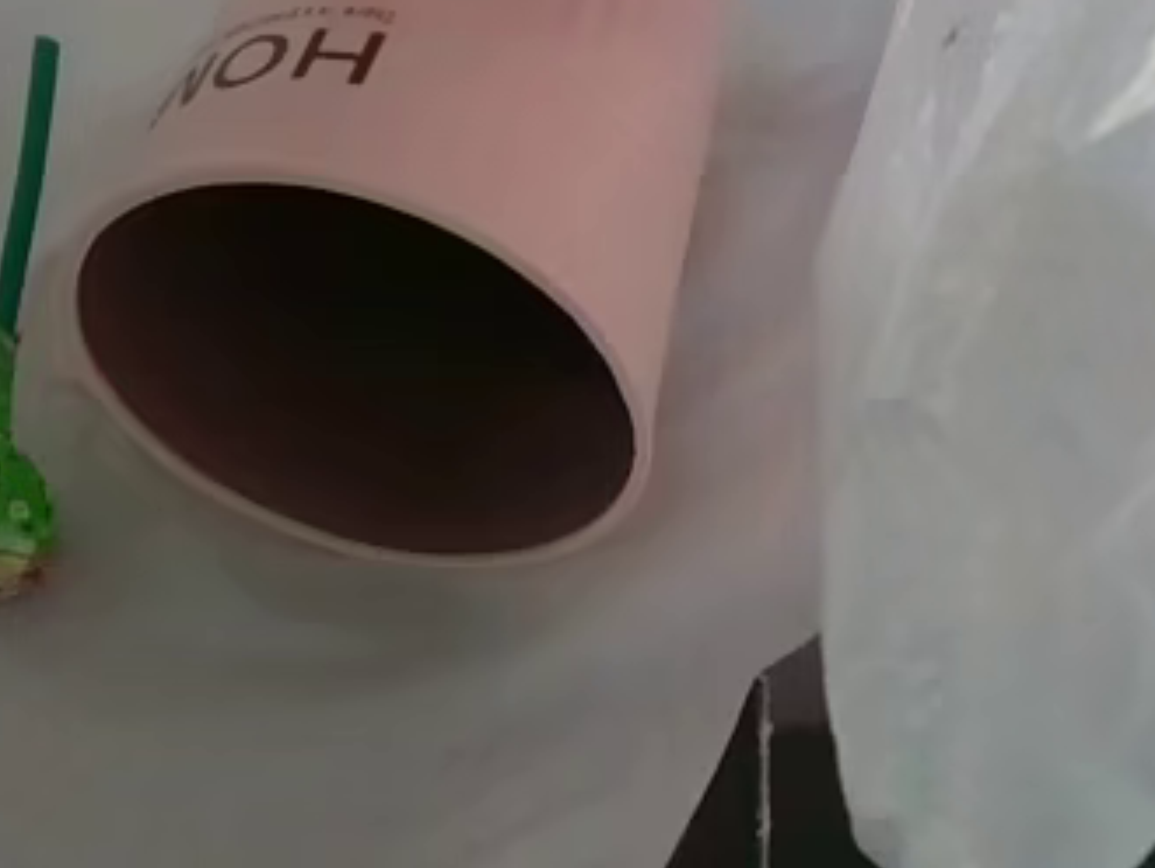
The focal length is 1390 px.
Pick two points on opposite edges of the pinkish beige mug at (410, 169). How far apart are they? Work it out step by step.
Actual span ≈ 7.1 cm
Opposite edges: (154, 122), (688, 220)
Span in the image = √((688 - 154)² + (220 - 122)²) = 543 px
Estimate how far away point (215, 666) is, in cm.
20.4
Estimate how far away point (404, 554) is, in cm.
20.6
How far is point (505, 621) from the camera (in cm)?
21.2
